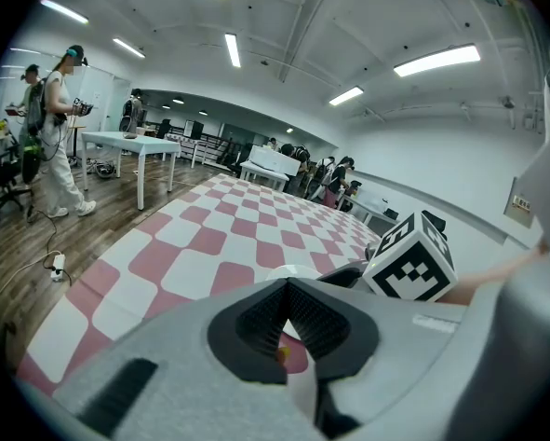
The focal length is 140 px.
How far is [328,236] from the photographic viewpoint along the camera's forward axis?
0.503m

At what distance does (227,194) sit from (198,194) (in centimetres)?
11.6

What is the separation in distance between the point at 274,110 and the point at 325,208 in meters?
4.193

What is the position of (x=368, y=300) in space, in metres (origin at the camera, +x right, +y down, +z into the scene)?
(0.052, 0.046, 0.064)

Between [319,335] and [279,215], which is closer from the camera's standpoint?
[319,335]

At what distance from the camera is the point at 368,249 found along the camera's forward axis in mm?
158

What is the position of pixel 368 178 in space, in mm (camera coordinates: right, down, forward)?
(2364, -1049, 3067)

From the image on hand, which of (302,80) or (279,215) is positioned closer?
(279,215)

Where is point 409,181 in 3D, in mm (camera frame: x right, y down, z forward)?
(2558, -711, 1958)

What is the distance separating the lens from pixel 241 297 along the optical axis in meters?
0.078

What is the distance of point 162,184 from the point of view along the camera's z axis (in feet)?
6.629

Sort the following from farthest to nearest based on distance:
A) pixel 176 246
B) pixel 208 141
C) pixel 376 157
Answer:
pixel 208 141, pixel 376 157, pixel 176 246

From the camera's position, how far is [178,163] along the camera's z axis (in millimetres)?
3350

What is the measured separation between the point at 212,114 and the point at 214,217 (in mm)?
5533

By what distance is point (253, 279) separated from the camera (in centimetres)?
23.6

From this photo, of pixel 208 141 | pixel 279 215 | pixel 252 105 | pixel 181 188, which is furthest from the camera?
pixel 208 141

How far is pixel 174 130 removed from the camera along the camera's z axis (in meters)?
3.447

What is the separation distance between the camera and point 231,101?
3263 millimetres

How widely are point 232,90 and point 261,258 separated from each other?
16.108 ft

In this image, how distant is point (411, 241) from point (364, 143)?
4563 mm

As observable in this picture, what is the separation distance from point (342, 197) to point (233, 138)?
4257 millimetres

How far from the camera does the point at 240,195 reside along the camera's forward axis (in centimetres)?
57.9
